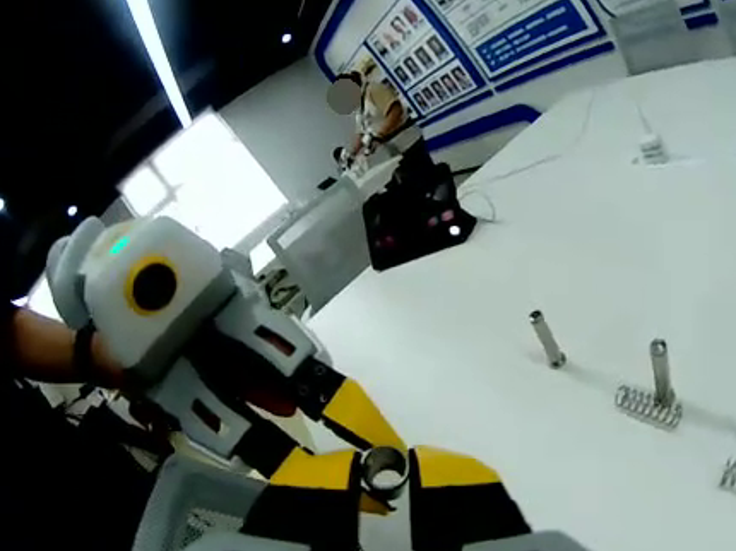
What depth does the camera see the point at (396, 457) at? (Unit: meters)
approximately 0.115 m
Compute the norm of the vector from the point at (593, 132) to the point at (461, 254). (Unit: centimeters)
approximately 40.9 cm
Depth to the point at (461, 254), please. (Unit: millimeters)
approximately 559 mm
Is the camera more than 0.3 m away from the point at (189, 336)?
no
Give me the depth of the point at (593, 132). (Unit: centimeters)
approximately 59.4 cm
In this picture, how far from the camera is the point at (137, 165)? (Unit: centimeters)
approximately 380.3 cm
